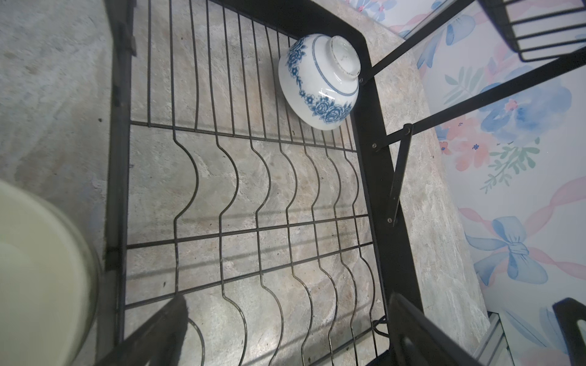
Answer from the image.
The range from the camera to the glossy cream ceramic bowl located at 320,62 is 22.5 centimetres.
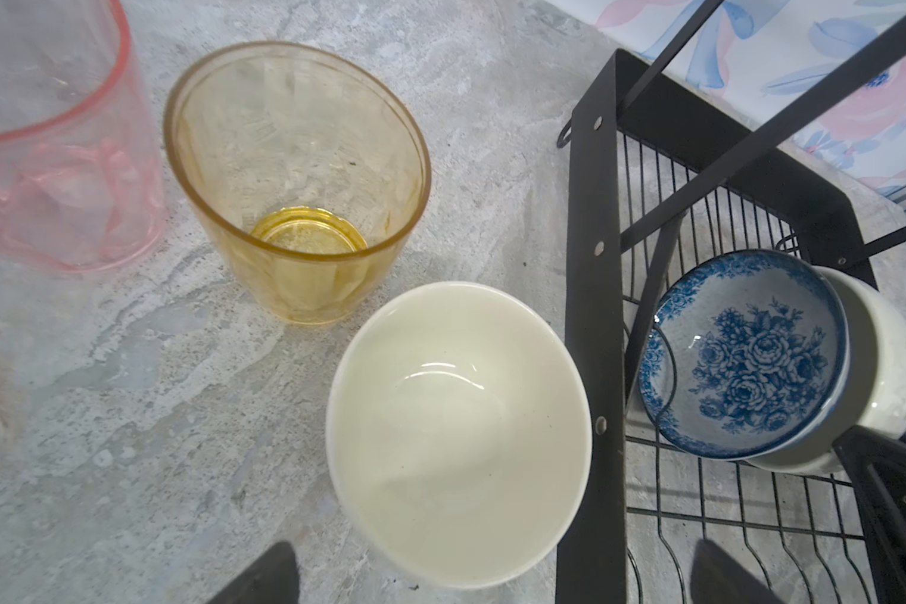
The range from the camera to the pink tumbler is 10.9 centimetres.
